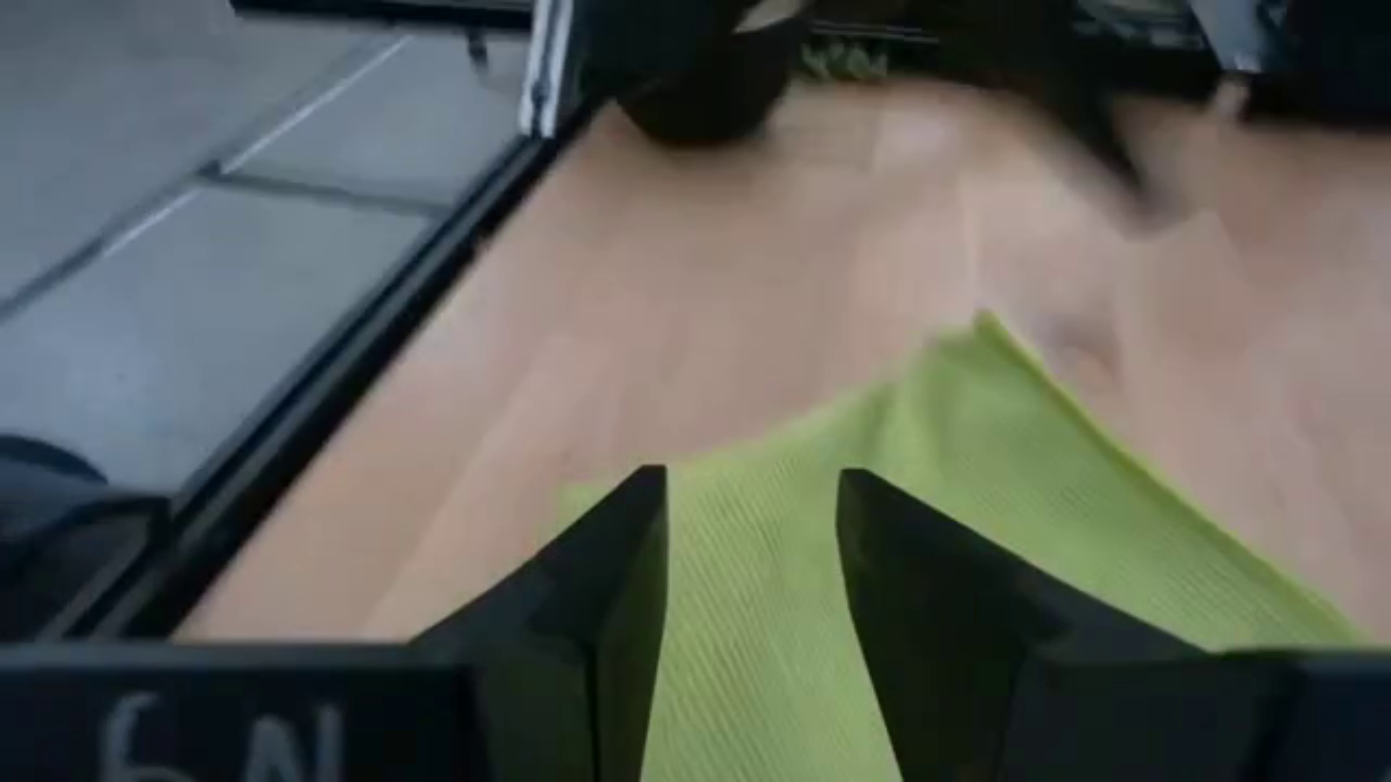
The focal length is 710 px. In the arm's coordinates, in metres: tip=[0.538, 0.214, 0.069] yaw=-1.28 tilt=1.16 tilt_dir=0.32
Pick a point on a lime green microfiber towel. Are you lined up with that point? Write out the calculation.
Lime green microfiber towel: at (972, 433)
Where the gripper would land if lowered straight down: (756, 703)
Offset right in the image ≈ 0.069 m
Offset up in the image ≈ 0.078 m
Image right, in the arm's axes = (cos(yaw), sin(yaw)) = (cos(-1.28), sin(-1.28)) = (0.287, -0.958)
Image up, in the arm's axes = (-sin(yaw), cos(yaw)) = (0.958, 0.287)
Move = offset right × image right + offset up × image up = 0.069 × (0.287, -0.958) + 0.078 × (0.958, 0.287) = (0.095, -0.044) m
New position = tip + move = (0.538, 0.214) + (0.095, -0.044) = (0.633, 0.170) m
Distance to move = √(0.095² + (-0.044)²) = 0.105 m
Lined up (within 0.02 m)? 0.105 ≥ 0.02, so no
